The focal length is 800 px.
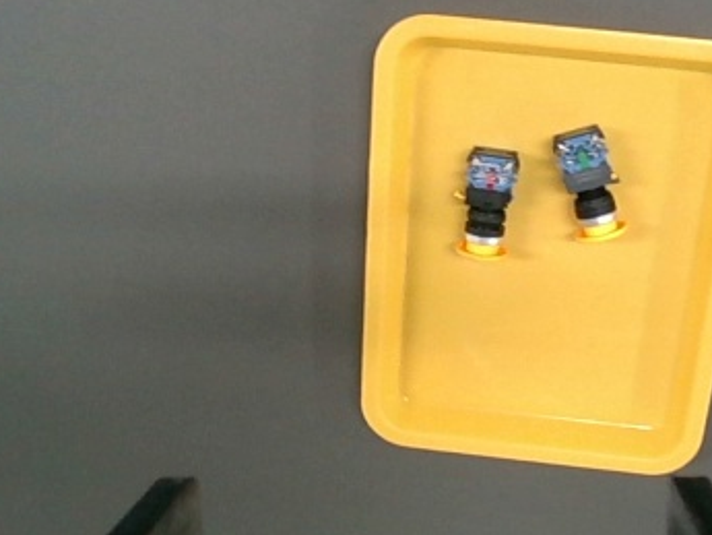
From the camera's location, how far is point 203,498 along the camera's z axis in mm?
739

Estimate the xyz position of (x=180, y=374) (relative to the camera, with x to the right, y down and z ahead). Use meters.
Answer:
(-0.143, 0.089, 0.699)

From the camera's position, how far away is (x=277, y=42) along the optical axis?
0.585m

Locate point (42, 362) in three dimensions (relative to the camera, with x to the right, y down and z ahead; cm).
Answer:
(-26.2, 7.9, 72.4)

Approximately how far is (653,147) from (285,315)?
0.314 metres

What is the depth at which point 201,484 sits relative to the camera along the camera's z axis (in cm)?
73.4

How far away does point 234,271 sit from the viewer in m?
0.655

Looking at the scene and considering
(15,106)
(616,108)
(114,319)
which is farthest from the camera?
(114,319)

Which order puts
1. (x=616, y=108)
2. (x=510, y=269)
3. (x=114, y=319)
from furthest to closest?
(x=114, y=319), (x=510, y=269), (x=616, y=108)

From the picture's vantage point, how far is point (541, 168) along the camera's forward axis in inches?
22.46

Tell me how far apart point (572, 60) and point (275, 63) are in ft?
0.706

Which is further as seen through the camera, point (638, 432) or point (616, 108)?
point (638, 432)

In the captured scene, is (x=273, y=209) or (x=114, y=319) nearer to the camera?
(x=273, y=209)

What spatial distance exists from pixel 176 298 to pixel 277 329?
8.6 cm

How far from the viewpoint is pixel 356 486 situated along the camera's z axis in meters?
0.701

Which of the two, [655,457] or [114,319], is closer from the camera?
[655,457]

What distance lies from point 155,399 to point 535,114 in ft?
1.311

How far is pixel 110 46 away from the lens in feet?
2.013

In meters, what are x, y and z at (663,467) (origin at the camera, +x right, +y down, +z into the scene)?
(0.240, 0.157, 0.606)

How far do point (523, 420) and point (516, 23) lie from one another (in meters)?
0.313

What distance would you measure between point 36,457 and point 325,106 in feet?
1.377

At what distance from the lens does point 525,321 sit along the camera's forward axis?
2.013ft

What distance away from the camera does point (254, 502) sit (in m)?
0.729
